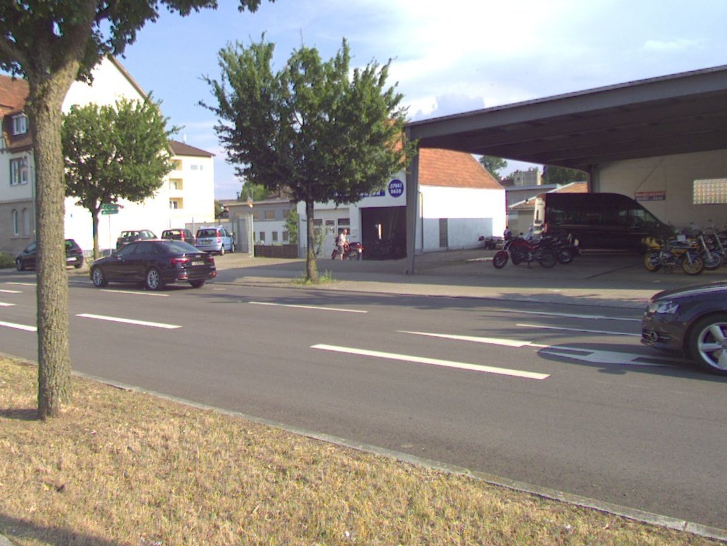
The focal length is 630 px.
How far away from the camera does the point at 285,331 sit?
33.1 ft

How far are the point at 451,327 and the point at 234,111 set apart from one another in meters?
13.0

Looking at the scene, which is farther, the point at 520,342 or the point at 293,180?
the point at 293,180

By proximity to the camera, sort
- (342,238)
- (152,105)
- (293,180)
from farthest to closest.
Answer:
1. (342,238)
2. (152,105)
3. (293,180)

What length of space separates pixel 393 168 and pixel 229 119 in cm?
538

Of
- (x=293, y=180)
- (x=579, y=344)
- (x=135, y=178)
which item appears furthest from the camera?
(x=135, y=178)

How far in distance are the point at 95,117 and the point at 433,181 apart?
17.7 m

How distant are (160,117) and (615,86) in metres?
17.2

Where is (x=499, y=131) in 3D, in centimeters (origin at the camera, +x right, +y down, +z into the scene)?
(486, -499, 2343)

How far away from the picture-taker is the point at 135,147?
24.1 m

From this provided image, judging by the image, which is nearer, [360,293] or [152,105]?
[360,293]

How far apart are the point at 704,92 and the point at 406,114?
294 inches

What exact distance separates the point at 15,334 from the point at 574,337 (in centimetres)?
851

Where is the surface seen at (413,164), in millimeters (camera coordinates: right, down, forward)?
(1583, -3446, 20836)

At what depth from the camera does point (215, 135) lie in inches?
799

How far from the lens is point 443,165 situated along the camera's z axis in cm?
3775

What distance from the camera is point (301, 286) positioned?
1862 centimetres

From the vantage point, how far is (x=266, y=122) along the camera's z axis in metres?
18.3

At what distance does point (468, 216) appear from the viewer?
121ft

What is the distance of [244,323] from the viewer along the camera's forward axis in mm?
10970

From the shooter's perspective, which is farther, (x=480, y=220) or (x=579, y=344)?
(x=480, y=220)

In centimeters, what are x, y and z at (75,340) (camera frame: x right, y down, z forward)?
(-427, 98, 906)

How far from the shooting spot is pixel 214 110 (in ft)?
62.6
